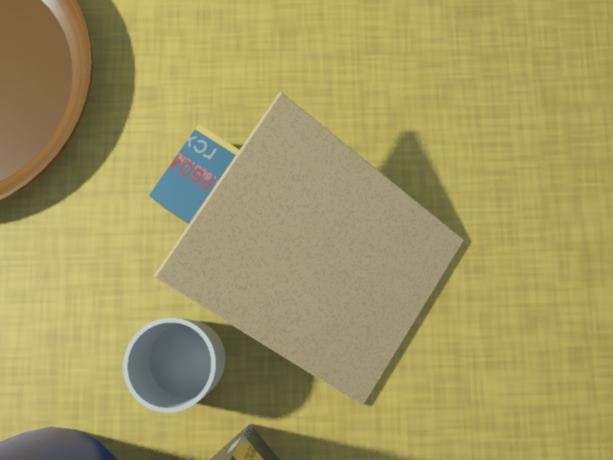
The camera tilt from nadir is 9°.
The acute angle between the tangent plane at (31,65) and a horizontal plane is 0°.
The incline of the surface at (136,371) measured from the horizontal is 89°.
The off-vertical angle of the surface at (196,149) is 90°.
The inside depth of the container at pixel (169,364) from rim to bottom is 0.042 meters.
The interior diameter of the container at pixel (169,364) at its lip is 0.044 meters.
